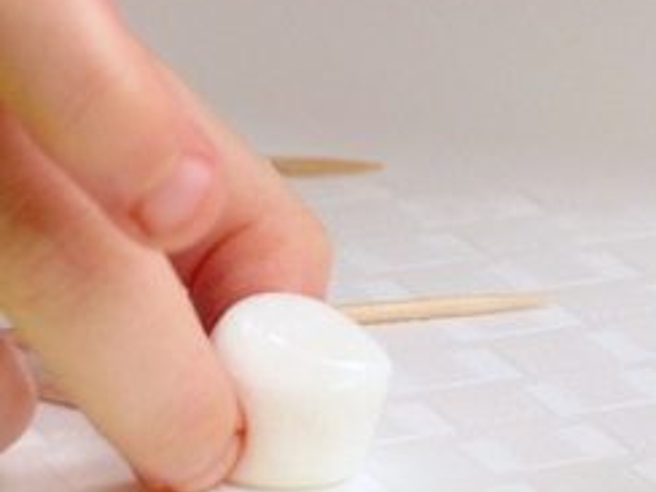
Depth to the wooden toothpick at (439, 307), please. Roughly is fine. ~0.33 m
